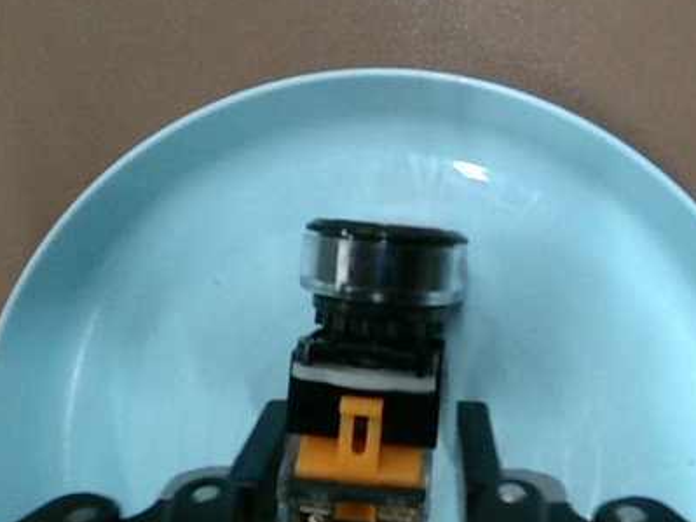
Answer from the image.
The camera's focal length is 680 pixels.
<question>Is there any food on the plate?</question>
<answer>No, there's no food to be seen on the plate.</answer>
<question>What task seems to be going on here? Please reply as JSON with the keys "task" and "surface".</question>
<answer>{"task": "gripping or placing a part", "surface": "light blue plate"}</answer>
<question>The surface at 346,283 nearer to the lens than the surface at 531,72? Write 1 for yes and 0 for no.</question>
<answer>1</answer>
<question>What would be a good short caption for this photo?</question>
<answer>Gripper at a push-button switch on a plate</answer>
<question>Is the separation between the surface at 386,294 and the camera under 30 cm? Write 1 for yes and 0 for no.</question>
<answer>1</answer>
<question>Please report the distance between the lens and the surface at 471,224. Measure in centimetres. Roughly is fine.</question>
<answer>16 cm</answer>
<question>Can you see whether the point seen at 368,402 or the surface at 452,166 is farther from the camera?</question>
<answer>the surface at 452,166</answer>
